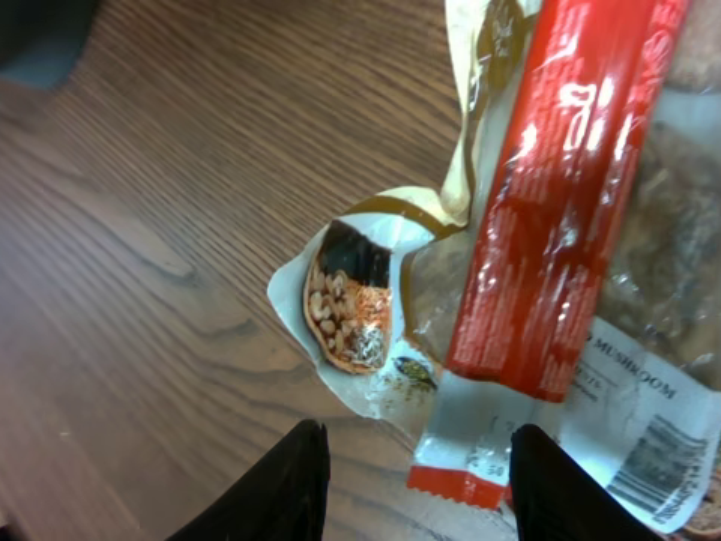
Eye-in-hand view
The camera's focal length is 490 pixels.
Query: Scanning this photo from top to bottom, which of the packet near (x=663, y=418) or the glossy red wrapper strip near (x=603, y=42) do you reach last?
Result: the packet
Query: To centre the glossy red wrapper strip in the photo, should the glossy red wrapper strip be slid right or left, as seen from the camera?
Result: left
